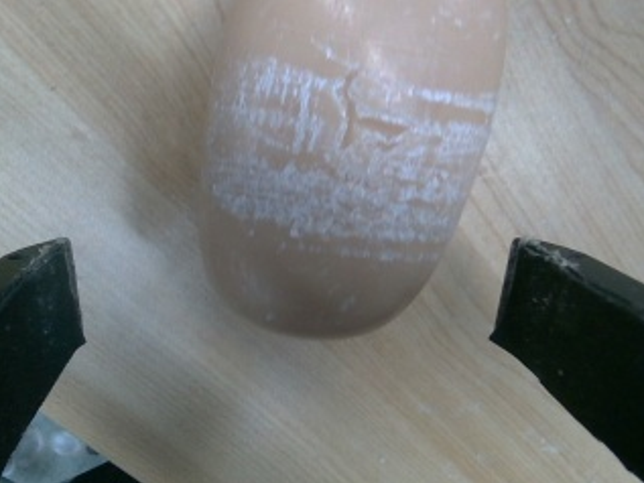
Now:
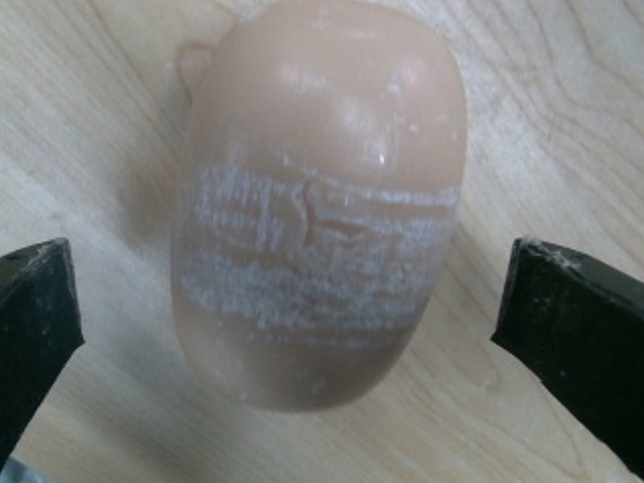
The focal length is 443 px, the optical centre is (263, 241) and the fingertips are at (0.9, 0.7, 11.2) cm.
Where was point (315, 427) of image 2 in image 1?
[320, 390]
